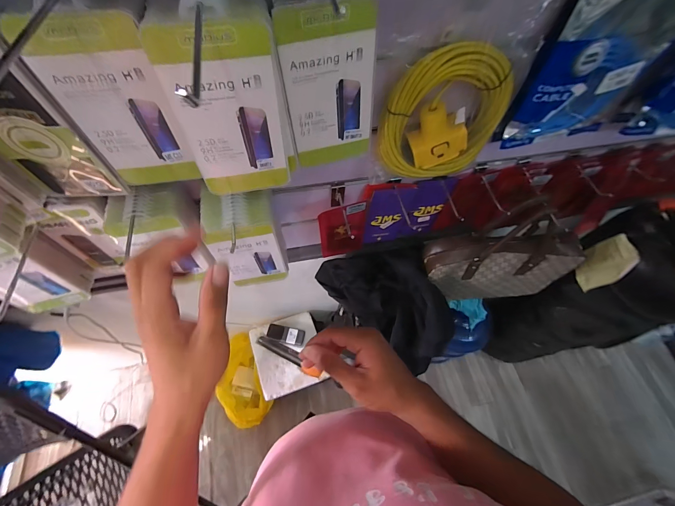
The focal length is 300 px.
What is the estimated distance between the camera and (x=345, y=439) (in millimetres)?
343

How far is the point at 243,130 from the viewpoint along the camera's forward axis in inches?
11.11

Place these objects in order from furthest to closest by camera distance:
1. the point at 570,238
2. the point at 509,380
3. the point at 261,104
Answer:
the point at 509,380 > the point at 570,238 > the point at 261,104

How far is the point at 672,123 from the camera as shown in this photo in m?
0.43

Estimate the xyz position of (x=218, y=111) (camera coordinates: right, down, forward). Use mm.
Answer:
(-103, -123, 262)

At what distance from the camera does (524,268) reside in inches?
27.46

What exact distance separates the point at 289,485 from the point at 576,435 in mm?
1543

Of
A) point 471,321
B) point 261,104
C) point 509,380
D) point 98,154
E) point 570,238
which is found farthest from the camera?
point 509,380

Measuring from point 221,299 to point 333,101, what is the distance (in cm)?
22.3

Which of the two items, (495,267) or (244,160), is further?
(495,267)

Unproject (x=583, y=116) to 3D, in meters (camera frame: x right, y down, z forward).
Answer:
(0.353, -0.195, 0.434)

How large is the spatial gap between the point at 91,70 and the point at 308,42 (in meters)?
0.17

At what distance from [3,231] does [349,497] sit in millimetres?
395

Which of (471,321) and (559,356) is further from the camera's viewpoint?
(559,356)

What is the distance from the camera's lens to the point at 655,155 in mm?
586

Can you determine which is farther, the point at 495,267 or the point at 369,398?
the point at 495,267

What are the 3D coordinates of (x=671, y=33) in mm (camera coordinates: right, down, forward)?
(375, -247, 339)

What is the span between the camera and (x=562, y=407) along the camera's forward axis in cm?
130.5

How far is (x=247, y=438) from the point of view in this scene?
3.988ft

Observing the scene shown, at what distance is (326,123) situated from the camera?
0.33 m

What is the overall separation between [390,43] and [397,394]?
1.216 feet

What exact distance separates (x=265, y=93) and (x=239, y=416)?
1.11m

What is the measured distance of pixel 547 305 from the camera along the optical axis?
0.93m
